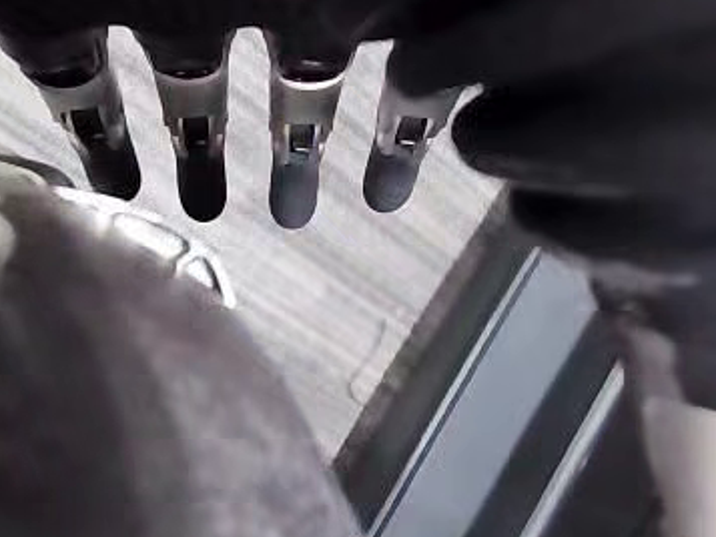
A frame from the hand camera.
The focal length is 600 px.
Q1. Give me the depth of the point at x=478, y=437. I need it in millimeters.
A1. 629 millimeters or so.

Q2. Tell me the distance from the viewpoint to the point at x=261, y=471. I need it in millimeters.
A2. Close to 81 millimeters.

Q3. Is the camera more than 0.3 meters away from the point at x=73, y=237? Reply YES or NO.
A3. NO.

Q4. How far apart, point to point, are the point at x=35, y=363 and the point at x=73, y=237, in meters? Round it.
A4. Roughly 0.04 meters.

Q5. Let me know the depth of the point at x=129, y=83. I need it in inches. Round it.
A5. It's roughly 22 inches from the lens.

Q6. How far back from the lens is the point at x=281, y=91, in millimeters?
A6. Close to 131 millimeters.

